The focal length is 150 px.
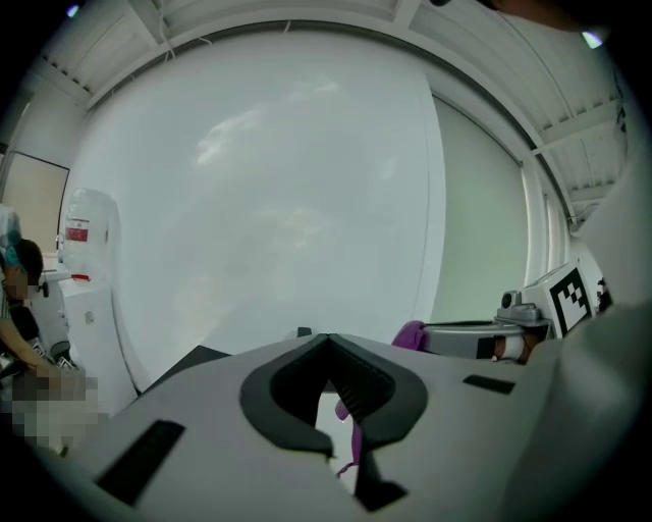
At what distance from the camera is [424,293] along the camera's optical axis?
54.2 centimetres

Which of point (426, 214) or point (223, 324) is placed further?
point (426, 214)

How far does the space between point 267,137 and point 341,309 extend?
0.680 meters

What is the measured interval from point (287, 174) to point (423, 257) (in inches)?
22.78

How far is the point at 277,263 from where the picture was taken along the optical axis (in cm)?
47.8

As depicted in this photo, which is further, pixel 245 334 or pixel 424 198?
pixel 424 198

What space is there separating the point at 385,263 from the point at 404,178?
341 millimetres

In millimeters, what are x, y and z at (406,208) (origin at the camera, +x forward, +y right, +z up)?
(520, 300, 197)

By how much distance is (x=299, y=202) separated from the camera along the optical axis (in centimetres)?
47.8

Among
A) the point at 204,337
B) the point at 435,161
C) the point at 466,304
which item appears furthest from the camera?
the point at 466,304

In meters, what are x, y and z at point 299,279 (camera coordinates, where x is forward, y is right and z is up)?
(0.486, -0.089, -0.060)

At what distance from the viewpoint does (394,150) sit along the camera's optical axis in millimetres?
507

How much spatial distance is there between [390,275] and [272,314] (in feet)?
1.404

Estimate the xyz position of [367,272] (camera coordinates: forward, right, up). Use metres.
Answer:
(0.510, 0.138, -0.039)

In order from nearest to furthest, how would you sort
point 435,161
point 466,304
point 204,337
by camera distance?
point 204,337, point 435,161, point 466,304

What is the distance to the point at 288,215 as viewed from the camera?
477mm

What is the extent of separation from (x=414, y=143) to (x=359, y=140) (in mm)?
262

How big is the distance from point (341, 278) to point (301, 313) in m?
0.177

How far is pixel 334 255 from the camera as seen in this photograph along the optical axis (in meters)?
0.496

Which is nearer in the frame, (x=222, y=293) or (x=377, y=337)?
(x=222, y=293)

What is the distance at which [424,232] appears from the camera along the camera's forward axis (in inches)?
20.98

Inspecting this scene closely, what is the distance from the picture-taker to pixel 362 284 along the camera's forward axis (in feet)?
1.670

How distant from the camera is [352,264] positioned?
19.81 inches
